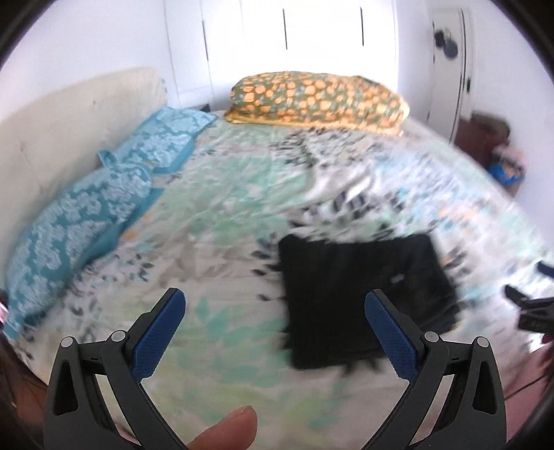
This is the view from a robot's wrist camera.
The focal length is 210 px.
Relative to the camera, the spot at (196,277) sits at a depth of 38.8 cm.
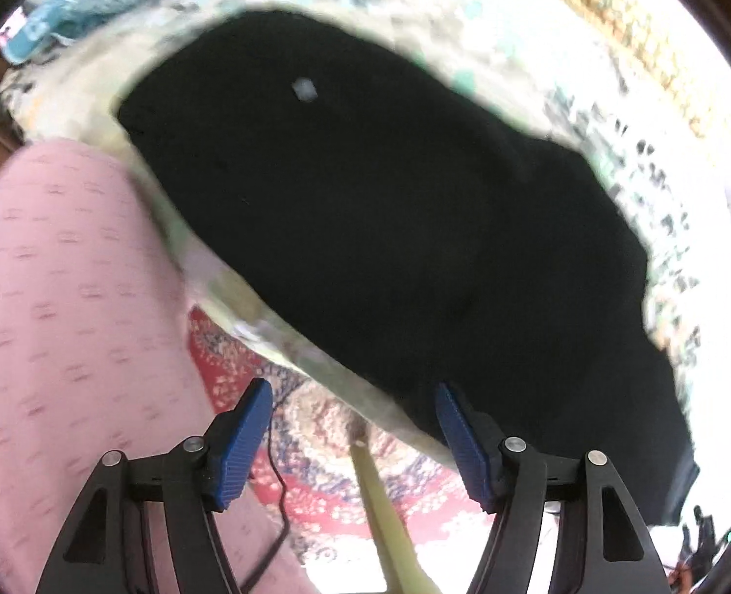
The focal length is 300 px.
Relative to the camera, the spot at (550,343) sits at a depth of 17.0 cm.
